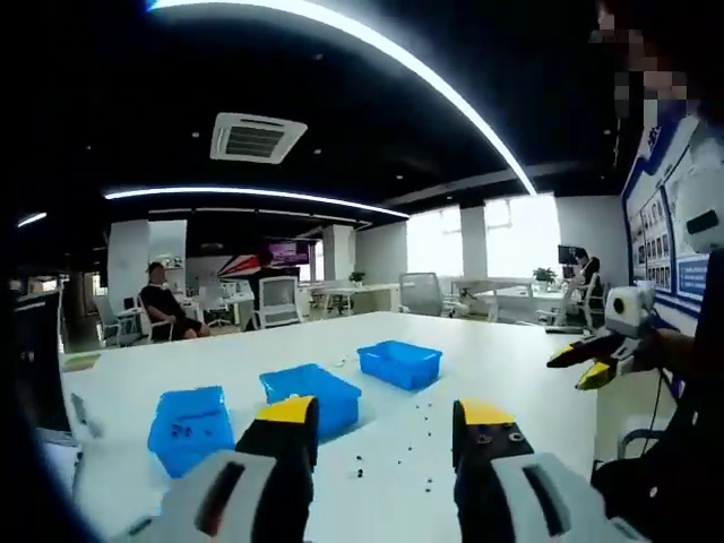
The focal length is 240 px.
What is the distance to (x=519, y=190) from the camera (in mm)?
3873

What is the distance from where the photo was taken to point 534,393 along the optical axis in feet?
1.155

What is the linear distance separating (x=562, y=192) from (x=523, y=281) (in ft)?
6.708

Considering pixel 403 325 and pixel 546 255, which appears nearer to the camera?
pixel 403 325

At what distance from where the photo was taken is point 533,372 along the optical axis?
438 millimetres

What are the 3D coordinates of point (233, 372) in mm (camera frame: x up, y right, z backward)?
(-197, -367, -496)

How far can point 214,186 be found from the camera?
8.284 feet

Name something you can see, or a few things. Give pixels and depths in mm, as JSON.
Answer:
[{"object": "resistors", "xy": [428, 433], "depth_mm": 294}, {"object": "white table", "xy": [520, 373], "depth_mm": 447}]

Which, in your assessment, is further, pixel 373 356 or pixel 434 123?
pixel 434 123

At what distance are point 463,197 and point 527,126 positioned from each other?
2.745 metres

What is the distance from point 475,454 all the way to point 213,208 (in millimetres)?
5009

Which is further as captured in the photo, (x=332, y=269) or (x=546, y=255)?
(x=332, y=269)

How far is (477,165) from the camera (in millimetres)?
3078

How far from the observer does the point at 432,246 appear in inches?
209.59

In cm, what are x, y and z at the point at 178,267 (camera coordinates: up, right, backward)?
(41.2, -308.0, -266.2)

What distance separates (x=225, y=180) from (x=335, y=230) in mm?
3049

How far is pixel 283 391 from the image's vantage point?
399 millimetres

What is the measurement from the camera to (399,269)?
5528mm
